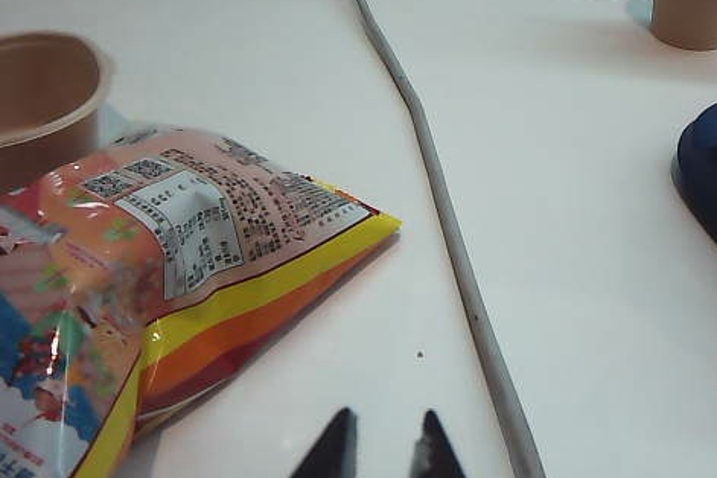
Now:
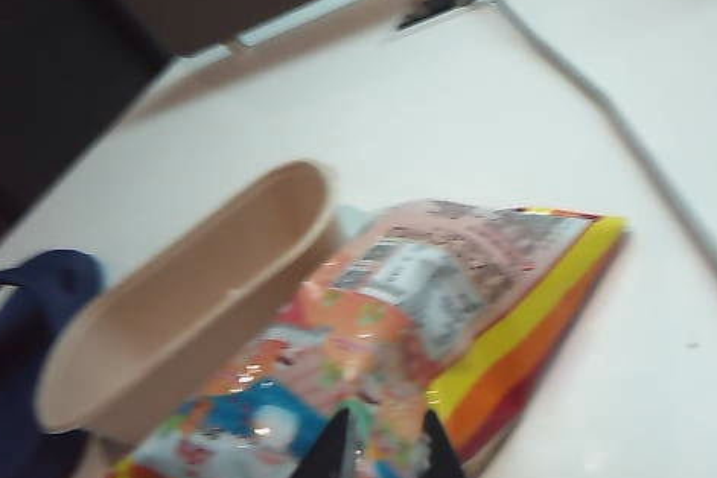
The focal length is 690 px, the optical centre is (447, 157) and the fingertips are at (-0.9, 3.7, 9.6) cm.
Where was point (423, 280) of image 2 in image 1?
[190, 215]
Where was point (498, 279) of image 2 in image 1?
[265, 238]
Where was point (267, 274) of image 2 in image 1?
out of view
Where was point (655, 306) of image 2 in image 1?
[398, 309]
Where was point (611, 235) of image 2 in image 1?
[383, 232]
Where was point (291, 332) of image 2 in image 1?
[15, 219]
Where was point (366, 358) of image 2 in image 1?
[99, 275]
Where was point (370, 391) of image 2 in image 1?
[91, 310]
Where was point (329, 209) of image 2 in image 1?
[92, 102]
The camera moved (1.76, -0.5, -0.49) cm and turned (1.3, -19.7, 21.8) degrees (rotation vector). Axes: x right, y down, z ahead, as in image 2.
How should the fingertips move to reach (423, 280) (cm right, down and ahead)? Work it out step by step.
Match in image 1: (190, 215)
Lens distortion: small
With the camera's turn undone = (190, 215) rotated by (-1.3, 19.7, -21.8) degrees = (472, 270)
Disparity in x = 472 - 423 = 49 px
Pixels from centre = 472 - 447 = 25 px
Depth = (focal length * move right - pixels from centre * move ahead) / disparity = (690 * 1.76 - 25 * (-0.49)) / 49 = (1214.4 - (-12.25)) / 49 = 1226.65 / 49 = 25.0 cm
Right of the camera = (x - centre x) * depth / focal length = (423 - 447) * 25.0 / 690 = -0.9 cm
Down from the camera = (y - centre y) * depth / focal length = (280 - 157) * 25.0 / 690 = 4.5 cm
Offset = (right, down, depth) - fingertips = (-0.9, 4.5, 25.0) - (-0.9, 3.7, 9.6) = (0.0, 0.8, 15.4) cm
If I closed now, would that point be between the fingertips? no
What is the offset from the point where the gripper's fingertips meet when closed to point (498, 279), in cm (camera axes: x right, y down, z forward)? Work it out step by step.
Match in image 1: (265, 238)
Lens distortion: small
With the camera's turn undone = (265, 238) rotated by (-1.3, 19.7, -21.8) degrees = (546, 268)
Disparity in x = 546 - 498 = 48 px
Pixels from centre = 546 - 447 = 99 px
Depth = (focal length * move right - pixels from centre * move ahead) / disparity = (690 * 1.76 - 99 * (-0.49)) / 48 = (1214.4 - (-48.51)) / 48 = 1262.91 / 48 = 26.3 cm
Right of the camera = (x - centre x) * depth / focal length = (498 - 447) * 26.3 / 690 = 1.9 cm
Down from the camera = (y - centre y) * depth / focal length = (279 - 157) * 26.3 / 690 = 4.7 cm
Offset = (right, down, depth) - fingertips = (1.9, 4.7, 26.3) - (-0.9, 3.7, 9.6) = (2.8, 1.0, 16.7) cm
If I closed now, would that point be between the fingertips? no
